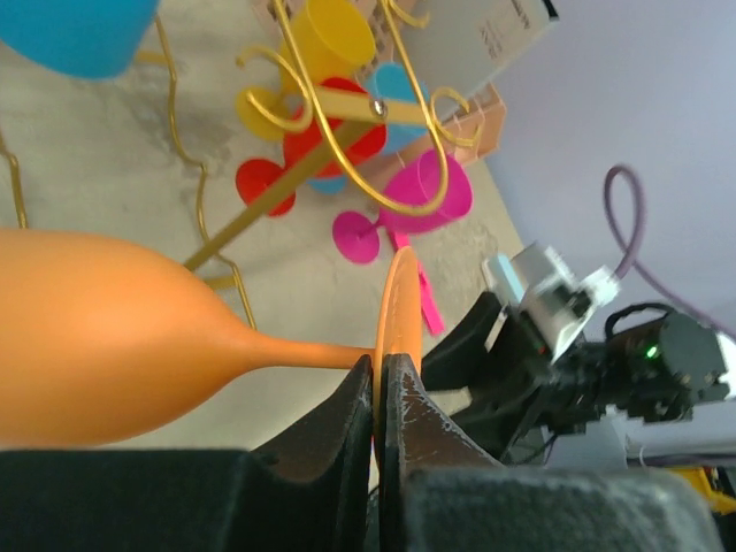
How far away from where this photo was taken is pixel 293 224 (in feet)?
1.955

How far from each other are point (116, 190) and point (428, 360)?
33.1cm

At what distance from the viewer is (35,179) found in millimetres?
446

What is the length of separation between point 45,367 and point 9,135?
0.390m

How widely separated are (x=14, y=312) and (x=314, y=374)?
41.3 centimetres

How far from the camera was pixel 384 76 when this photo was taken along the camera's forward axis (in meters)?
0.518

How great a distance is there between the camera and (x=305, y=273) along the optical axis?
0.583 metres

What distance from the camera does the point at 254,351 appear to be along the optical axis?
0.171 meters

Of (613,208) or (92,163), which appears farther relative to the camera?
(613,208)

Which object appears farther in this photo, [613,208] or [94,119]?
[613,208]

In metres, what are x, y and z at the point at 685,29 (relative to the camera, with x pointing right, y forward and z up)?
(0.455, 0.664, 0.353)

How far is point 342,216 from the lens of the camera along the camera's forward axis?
64.3 centimetres

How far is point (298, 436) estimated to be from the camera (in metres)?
0.088

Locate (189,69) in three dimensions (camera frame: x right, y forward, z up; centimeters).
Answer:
(-20.0, 57.6, 23.2)

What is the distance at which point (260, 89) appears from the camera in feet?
2.018

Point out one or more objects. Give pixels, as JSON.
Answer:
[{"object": "orange wine glass", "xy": [45, 335]}]

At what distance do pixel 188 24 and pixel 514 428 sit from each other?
56.6cm

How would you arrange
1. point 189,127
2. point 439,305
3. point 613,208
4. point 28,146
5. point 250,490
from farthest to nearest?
1. point 613,208
2. point 439,305
3. point 189,127
4. point 28,146
5. point 250,490
